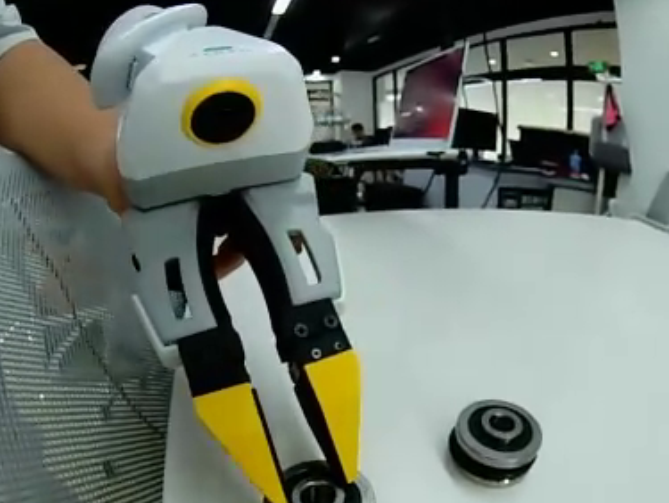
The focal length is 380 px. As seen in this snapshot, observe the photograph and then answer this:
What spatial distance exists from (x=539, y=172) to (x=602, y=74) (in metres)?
1.723

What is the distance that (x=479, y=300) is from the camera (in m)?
0.302

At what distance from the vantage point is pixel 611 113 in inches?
73.75

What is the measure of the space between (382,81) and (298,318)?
5707 millimetres

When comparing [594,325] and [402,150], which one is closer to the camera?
[594,325]

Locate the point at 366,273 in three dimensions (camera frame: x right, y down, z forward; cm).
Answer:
(3.1, 2.1, 36.0)

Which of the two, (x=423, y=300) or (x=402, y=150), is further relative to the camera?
(x=402, y=150)

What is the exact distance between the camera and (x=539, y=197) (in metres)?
1.974

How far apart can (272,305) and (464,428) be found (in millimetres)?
99

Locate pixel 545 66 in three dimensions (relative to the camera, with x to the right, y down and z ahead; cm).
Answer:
(205.2, -200.9, 307.7)

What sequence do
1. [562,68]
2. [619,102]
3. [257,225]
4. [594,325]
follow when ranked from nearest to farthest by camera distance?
[257,225] < [594,325] < [619,102] < [562,68]

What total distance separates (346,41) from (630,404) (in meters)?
4.960

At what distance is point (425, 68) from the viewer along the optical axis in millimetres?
792

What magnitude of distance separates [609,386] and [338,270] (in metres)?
0.194

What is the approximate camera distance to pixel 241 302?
1.013 ft

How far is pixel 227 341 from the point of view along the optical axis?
0.408 ft

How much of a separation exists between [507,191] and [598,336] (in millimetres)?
1896

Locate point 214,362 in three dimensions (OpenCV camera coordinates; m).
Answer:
(-0.041, 0.037, 0.121)

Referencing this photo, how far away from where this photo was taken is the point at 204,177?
0.428 ft

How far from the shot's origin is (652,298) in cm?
31.6

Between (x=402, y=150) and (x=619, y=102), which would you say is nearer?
(x=402, y=150)

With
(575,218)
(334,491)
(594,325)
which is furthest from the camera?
(575,218)

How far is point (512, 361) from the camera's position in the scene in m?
0.217
